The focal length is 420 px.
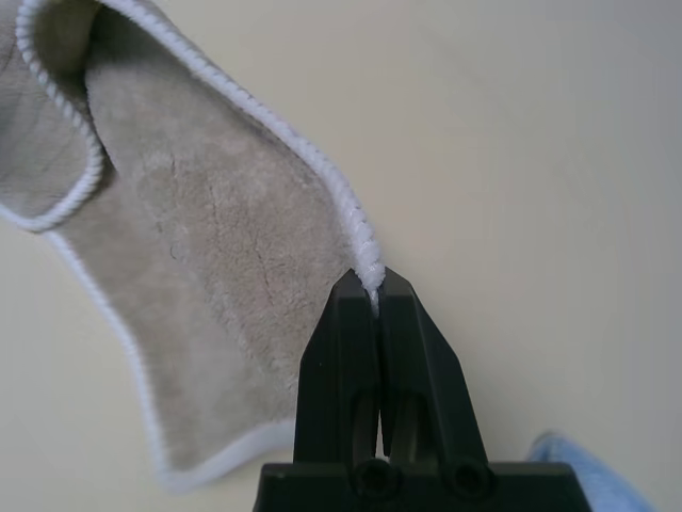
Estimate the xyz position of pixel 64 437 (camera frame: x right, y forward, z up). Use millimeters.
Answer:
(-150, 230, -101)

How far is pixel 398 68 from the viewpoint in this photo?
0.33m

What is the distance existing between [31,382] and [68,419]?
30mm

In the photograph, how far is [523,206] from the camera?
325 mm

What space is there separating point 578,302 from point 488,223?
91 millimetres

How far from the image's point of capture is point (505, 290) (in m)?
0.31

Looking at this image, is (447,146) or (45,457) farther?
(447,146)

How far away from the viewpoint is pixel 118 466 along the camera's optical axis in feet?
0.76

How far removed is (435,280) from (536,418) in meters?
0.11

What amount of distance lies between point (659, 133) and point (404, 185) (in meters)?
0.25

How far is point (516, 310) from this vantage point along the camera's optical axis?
0.30 metres

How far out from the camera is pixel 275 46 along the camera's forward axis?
31.2 cm

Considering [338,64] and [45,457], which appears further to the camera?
[338,64]

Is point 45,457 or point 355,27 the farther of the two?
point 355,27

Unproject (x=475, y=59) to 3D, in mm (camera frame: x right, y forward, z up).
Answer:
(116, 345, 163)

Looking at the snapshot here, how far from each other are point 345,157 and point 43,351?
8.87 inches

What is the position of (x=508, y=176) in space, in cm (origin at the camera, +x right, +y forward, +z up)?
(13.6, 32.6, 6.2)

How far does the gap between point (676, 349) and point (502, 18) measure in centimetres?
30.4

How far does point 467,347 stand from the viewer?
0.948 feet

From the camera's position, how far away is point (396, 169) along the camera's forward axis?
0.31 m

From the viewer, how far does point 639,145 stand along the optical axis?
1.192ft
